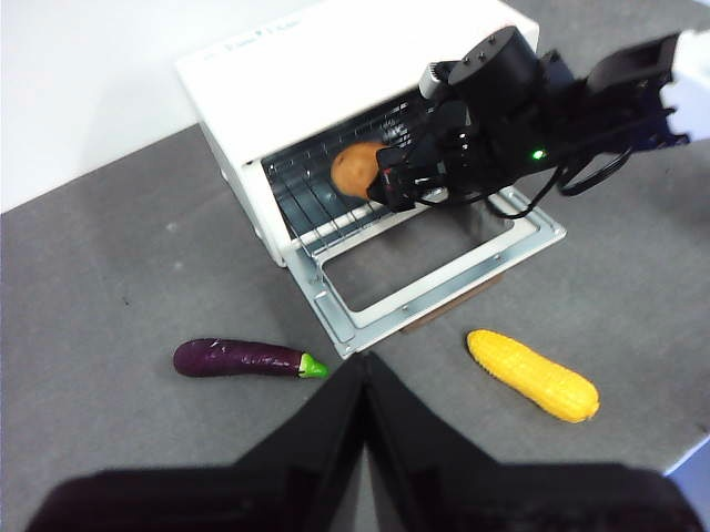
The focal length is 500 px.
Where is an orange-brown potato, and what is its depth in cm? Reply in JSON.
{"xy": [357, 170], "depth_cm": 53.3}
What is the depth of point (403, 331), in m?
0.573
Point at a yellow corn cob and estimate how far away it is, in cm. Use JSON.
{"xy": [533, 376], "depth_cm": 48.7}
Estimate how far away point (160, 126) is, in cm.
81.6
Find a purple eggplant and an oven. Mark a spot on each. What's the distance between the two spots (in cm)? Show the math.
Purple eggplant: pixel (240, 357), depth ≈ 54.0 cm
Oven: pixel (333, 45), depth ≈ 55.2 cm
Difference across the image ≈ 35.3 cm
Depth difference = 55.2 − 54.0 = 1.2 cm
Total distance = √(difference across the image² + depth difference²) = √(35.3² + 1.2²) = 35.3 cm
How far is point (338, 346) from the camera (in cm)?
51.6
